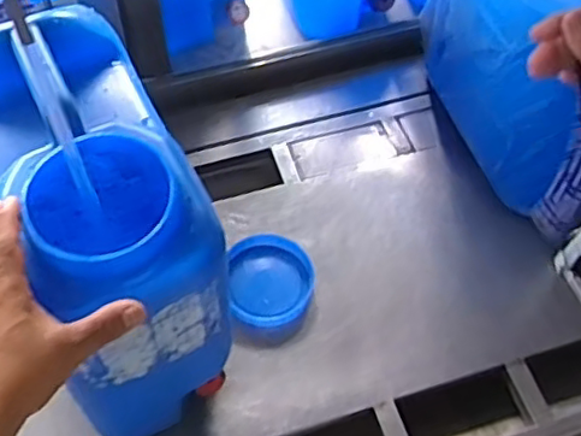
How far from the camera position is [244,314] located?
2.924 feet

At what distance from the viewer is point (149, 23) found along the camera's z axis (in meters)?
0.96

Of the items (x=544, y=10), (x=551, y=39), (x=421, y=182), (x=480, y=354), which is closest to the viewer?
(x=551, y=39)

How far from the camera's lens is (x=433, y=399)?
2.929 ft

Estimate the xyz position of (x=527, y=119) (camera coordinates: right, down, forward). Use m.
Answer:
(0.276, -0.115, 0.845)

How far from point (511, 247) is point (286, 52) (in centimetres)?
46.2

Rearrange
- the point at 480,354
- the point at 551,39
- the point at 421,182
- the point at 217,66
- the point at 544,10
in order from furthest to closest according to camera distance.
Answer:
the point at 217,66 → the point at 421,182 → the point at 480,354 → the point at 544,10 → the point at 551,39

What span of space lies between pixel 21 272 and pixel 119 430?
34.6cm

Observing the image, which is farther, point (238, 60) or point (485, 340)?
point (238, 60)

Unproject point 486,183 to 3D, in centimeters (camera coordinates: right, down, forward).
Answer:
(26.7, -4.8, 99.2)

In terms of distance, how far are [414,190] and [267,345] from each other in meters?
0.30

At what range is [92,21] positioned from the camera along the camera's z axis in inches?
24.99

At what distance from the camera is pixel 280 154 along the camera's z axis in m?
1.02

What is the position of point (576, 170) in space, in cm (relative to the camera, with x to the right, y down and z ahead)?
(22.7, -3.8, 57.9)

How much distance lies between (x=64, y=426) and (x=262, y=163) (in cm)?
42.6

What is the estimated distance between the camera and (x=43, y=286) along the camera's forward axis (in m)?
0.51

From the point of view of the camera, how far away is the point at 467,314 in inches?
36.11

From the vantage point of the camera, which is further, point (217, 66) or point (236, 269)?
point (217, 66)

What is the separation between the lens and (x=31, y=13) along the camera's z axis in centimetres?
62.4

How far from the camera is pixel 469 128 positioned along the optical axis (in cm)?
96.8

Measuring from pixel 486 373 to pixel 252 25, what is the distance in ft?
2.23

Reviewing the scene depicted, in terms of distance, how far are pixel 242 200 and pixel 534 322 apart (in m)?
0.40

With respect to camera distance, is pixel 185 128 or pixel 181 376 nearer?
pixel 181 376
